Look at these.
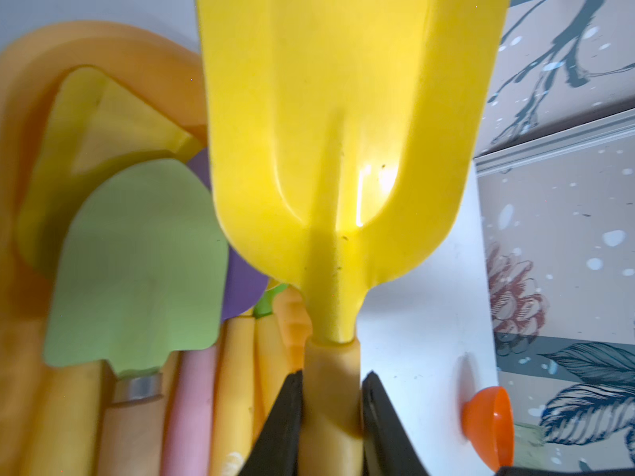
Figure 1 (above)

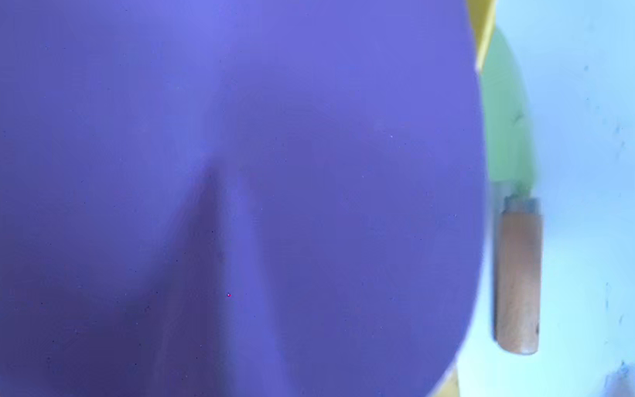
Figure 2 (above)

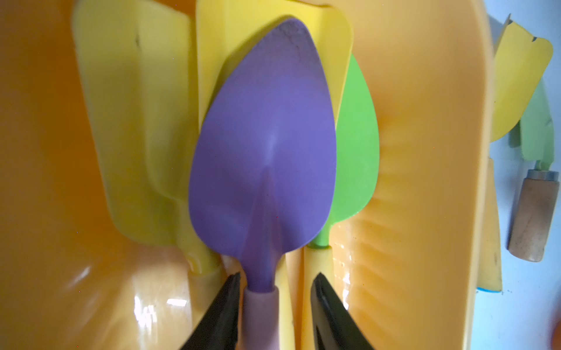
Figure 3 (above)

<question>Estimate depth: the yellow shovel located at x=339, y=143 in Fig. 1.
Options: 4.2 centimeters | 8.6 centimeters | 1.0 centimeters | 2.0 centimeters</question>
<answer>8.6 centimeters</answer>
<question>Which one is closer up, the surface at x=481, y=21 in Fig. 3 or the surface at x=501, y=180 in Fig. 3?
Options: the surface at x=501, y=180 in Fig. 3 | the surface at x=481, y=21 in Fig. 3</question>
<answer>the surface at x=481, y=21 in Fig. 3</answer>
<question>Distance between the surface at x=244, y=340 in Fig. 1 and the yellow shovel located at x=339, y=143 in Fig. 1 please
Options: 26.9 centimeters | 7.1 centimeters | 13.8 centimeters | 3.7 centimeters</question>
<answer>13.8 centimeters</answer>
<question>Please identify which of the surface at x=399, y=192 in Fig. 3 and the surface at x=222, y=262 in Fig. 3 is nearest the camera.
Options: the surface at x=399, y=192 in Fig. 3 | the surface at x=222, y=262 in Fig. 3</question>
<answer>the surface at x=222, y=262 in Fig. 3</answer>
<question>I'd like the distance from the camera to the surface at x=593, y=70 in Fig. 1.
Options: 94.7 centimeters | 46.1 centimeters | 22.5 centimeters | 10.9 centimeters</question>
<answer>46.1 centimeters</answer>
